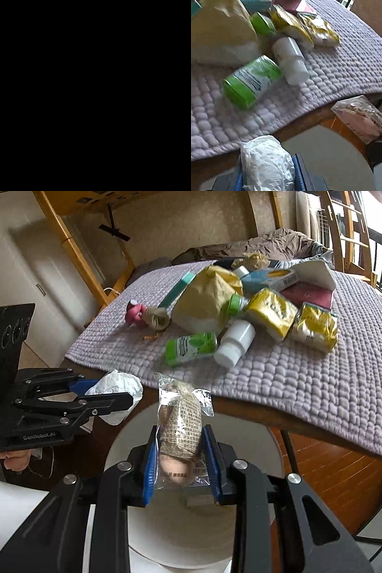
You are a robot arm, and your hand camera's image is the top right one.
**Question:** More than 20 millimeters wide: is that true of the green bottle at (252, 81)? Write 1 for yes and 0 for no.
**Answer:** 1

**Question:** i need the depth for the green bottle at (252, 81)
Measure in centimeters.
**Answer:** 17.1 centimeters.

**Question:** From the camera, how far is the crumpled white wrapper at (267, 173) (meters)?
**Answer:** 0.091 meters.

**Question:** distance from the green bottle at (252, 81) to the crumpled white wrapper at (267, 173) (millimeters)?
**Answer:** 102 millimeters.

